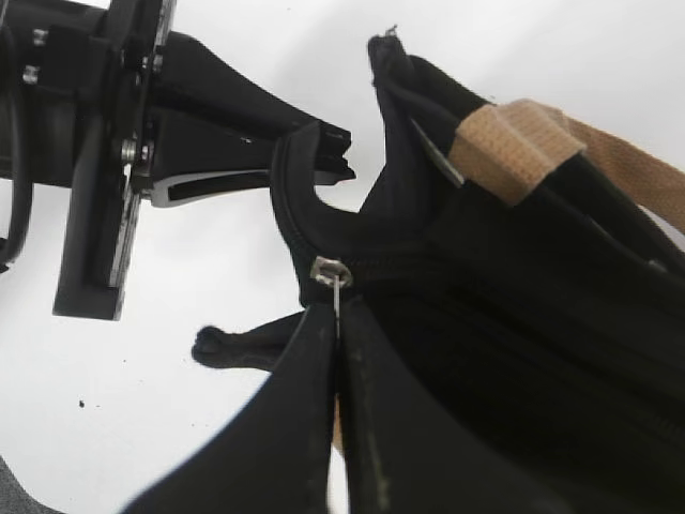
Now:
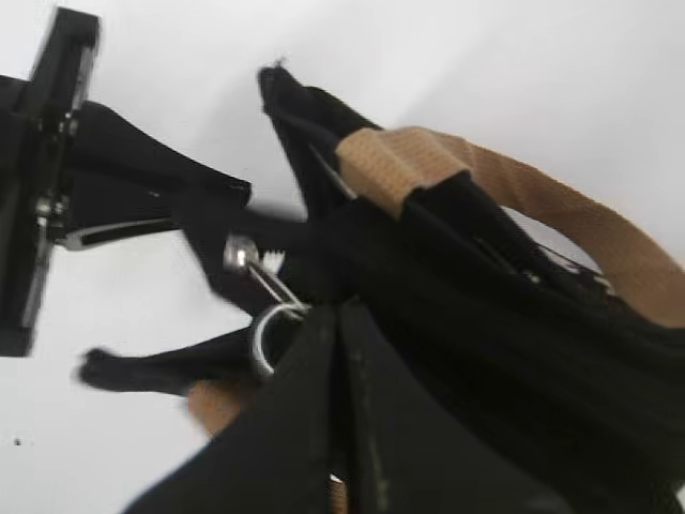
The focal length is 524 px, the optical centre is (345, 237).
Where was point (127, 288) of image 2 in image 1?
[188, 257]
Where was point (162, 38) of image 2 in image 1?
out of view
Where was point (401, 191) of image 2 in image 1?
[535, 175]
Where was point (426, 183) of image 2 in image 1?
[553, 166]
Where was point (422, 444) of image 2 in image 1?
on the gripper
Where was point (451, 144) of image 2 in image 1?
[554, 117]
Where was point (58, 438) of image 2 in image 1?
[122, 402]
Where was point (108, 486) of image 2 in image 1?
[172, 450]
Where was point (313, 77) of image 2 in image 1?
hidden
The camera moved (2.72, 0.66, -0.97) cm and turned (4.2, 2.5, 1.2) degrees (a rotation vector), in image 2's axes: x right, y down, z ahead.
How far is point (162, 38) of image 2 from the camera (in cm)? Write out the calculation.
Match in image 1: out of view, so can't triangulate
Estimated depth ≈ 41.0 cm
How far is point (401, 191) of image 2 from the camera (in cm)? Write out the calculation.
Match in image 1: (535, 175)
Lens distortion: small
Without the rotation = (535, 175) rotated by (-4.2, -2.5, -1.2) degrees = (508, 211)
Disparity in x = 508 - 401 = 107 px
Pixels from centre = 508 - 345 = 163 px
Depth = (focal length * move right - pixels from centre * move ahead) / disparity = (524 * 2.72 - 163 * (-0.97)) / 107 = (1425.28 - (-158.11)) / 107 = 1583.39 / 107 = 14.8 cm
